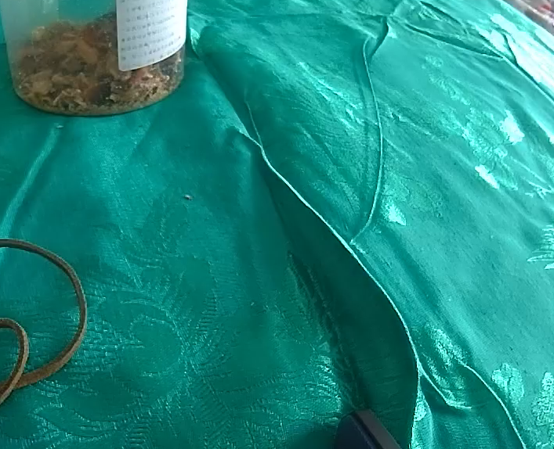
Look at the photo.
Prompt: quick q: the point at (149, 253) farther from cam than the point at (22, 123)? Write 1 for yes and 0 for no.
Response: 0

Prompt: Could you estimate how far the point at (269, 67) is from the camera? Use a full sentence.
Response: Along the camera's viewing axis, the point at (269, 67) is 22.6 cm out.

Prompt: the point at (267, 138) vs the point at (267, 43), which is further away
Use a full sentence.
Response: Out of the point at (267, 138) and the point at (267, 43), the one further from the camera is the point at (267, 43).

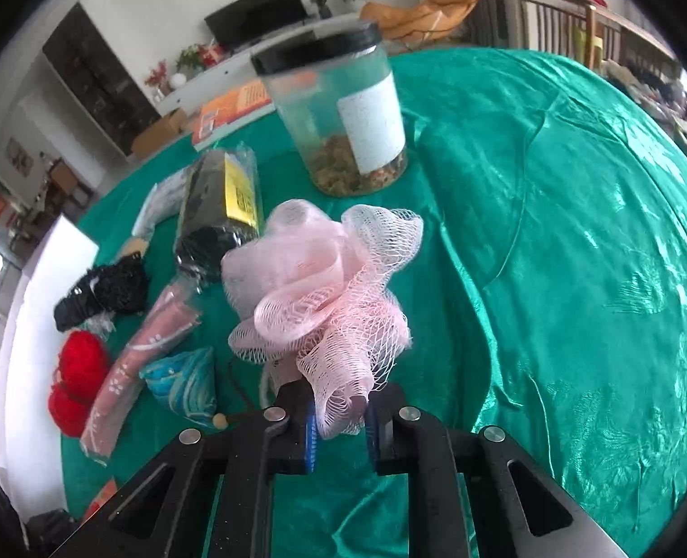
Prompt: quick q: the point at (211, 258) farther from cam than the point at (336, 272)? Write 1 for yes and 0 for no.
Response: 1

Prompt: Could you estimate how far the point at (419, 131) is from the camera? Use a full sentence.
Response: Along the camera's viewing axis, the point at (419, 131) is 21.8 cm out.

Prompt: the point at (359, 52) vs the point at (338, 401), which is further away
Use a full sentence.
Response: Out of the point at (359, 52) and the point at (338, 401), the one further from the camera is the point at (359, 52).

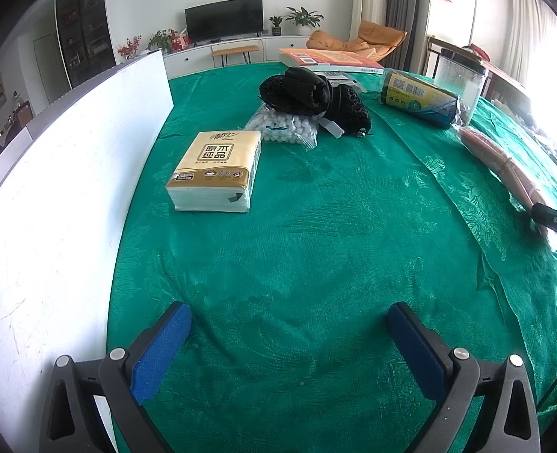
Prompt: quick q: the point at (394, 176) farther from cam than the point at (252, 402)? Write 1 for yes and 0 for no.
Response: 1

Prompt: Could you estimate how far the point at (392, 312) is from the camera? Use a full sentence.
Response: Along the camera's viewing axis, the point at (392, 312) is 9.9 cm out.

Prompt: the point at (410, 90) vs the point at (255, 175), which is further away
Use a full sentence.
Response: Out of the point at (410, 90) and the point at (255, 175), the one further from the camera is the point at (410, 90).

